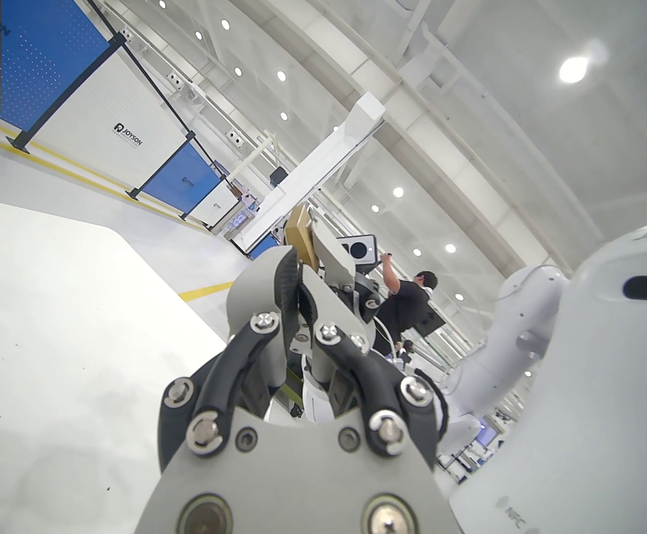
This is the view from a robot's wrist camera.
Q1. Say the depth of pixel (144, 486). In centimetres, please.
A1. 23.3 centimetres

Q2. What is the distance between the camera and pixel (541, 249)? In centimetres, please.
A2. 567.0 centimetres

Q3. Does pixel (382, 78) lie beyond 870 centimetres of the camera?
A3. No

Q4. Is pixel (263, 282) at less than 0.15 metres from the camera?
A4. Yes

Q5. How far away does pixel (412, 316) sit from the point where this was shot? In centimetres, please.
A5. 176.4 centimetres

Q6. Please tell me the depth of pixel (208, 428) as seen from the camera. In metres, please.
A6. 0.068 metres

